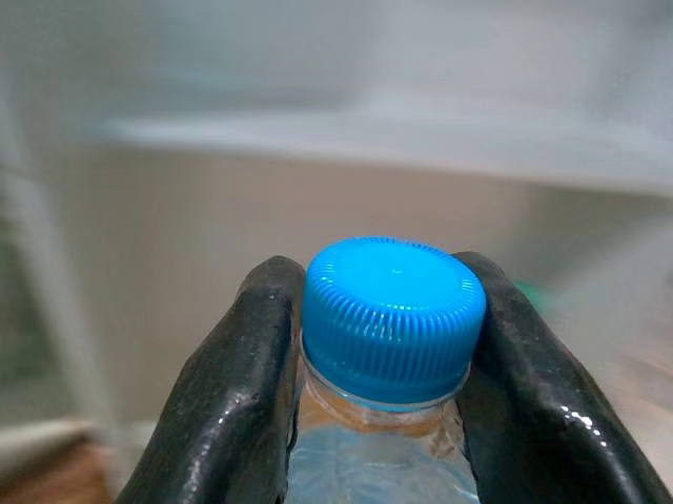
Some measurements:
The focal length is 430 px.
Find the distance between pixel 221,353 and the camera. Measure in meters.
0.061 meters, roughly.

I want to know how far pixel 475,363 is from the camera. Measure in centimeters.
Somewhere near 7.1 centimeters.

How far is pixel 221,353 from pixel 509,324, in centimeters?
Somewhere around 4.5 centimeters.

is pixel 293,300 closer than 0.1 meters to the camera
Yep.

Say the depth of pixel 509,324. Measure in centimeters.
The camera is 6.6 centimeters from pixel 509,324.

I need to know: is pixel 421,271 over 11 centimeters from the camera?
Nope.

